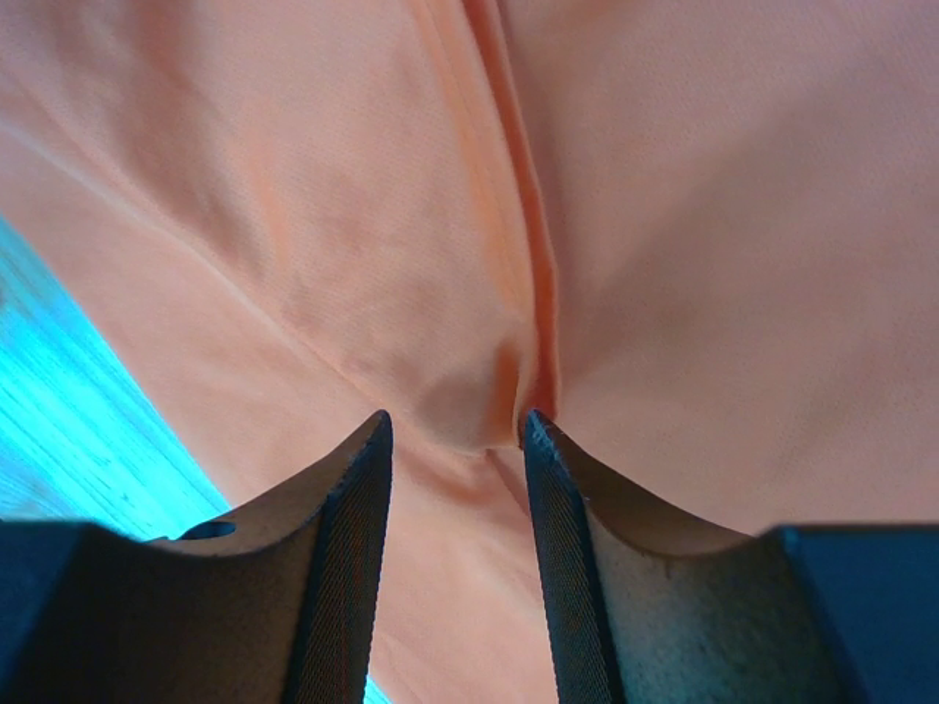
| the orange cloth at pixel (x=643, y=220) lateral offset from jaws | right 47 millimeters |
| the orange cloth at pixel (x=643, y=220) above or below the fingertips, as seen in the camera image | above |
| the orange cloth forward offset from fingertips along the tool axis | 37 millimeters |
